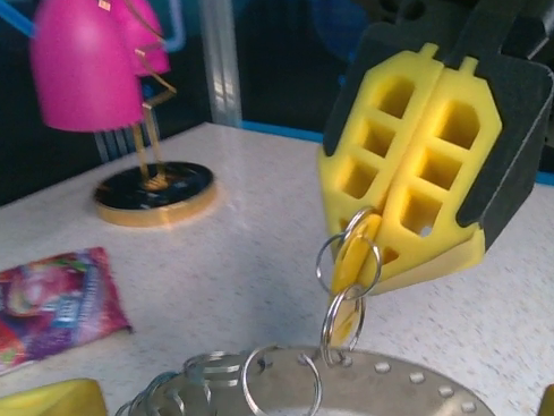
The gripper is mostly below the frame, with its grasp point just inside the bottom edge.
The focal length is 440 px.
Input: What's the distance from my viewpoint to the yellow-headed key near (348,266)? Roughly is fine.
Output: roughly 12cm
